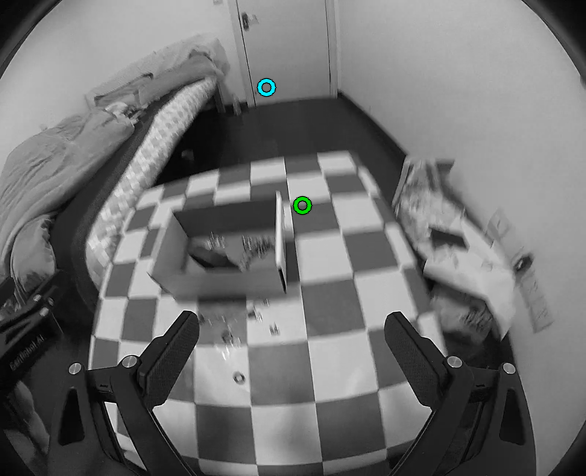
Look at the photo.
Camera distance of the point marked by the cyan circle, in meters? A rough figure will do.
1.8
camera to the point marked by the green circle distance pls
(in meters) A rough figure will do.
0.4
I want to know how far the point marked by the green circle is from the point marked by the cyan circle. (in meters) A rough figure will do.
2.1
